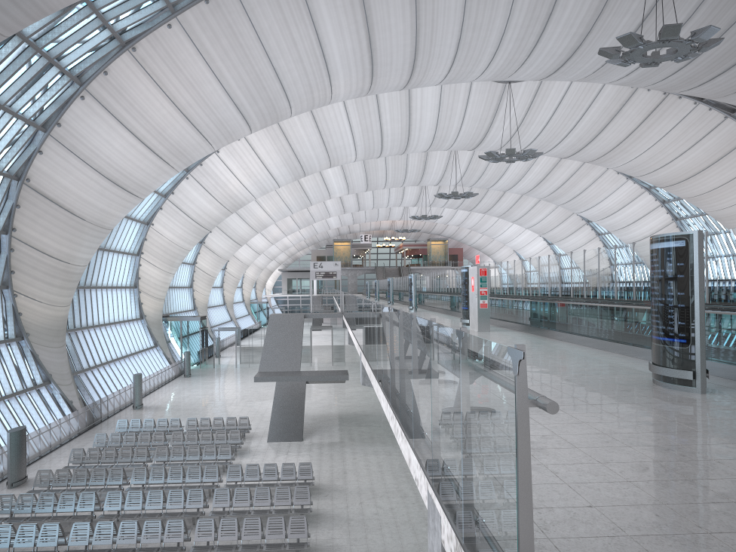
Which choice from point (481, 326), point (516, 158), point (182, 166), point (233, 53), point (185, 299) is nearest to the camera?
point (481, 326)

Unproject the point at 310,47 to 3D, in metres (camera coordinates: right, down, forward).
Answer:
(-2.37, -9.40, 27.50)

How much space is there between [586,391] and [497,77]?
2939 cm

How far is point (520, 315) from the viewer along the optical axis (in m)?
18.8

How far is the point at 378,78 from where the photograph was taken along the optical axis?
31.5m

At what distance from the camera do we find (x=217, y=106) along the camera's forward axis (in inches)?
1126

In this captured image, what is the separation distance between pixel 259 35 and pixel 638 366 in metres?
20.9

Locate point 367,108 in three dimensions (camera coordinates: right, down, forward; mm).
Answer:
(-24, -10951, 43905)

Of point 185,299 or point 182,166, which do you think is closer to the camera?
point 182,166

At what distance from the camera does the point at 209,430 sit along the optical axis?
90.7 ft

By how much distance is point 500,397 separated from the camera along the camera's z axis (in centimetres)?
252

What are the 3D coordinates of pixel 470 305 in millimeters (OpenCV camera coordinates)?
(2969, 860, 19301)

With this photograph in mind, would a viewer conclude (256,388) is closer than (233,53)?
No

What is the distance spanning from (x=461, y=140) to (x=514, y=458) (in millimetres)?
48895

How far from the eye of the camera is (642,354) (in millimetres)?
11253

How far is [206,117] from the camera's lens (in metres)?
28.9

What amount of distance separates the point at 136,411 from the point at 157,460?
12699 mm

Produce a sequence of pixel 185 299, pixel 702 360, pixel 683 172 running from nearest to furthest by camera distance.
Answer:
pixel 702 360
pixel 683 172
pixel 185 299

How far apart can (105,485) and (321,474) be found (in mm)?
6780

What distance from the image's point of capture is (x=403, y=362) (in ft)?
19.1

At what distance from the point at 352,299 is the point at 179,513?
723cm

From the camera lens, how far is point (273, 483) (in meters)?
21.4

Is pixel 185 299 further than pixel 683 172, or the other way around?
pixel 185 299
